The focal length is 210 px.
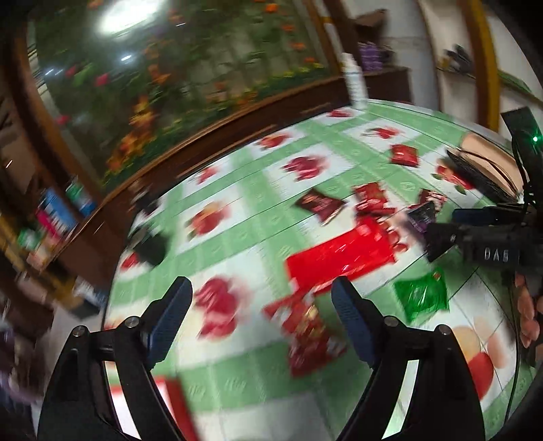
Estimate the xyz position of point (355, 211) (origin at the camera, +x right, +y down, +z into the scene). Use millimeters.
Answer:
(123, -15, 253)

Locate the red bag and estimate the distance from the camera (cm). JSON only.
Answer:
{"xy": [340, 257], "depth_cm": 20.1}

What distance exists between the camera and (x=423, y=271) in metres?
0.16

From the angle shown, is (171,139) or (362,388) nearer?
(362,388)

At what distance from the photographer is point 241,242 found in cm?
29.7

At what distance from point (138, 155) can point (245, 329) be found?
123.1cm

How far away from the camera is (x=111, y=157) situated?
1.01 metres

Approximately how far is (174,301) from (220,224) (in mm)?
262

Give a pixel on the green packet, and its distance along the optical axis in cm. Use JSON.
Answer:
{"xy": [422, 294], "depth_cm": 13.6}

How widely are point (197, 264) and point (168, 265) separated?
0.07 meters

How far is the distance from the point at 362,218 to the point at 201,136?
105.5 cm

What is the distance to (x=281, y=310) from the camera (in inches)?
7.07

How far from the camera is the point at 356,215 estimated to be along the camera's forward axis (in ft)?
0.81

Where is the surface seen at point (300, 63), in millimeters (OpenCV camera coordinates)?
(248, -1013, 1038)

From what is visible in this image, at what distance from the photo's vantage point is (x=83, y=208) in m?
1.04

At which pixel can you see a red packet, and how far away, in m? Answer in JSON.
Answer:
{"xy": [309, 336], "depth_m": 0.158}

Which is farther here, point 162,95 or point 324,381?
point 162,95

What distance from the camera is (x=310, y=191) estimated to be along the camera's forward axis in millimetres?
307

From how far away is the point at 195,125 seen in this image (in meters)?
1.11

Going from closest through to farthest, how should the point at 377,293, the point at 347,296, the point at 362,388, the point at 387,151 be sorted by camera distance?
the point at 347,296 < the point at 362,388 < the point at 377,293 < the point at 387,151
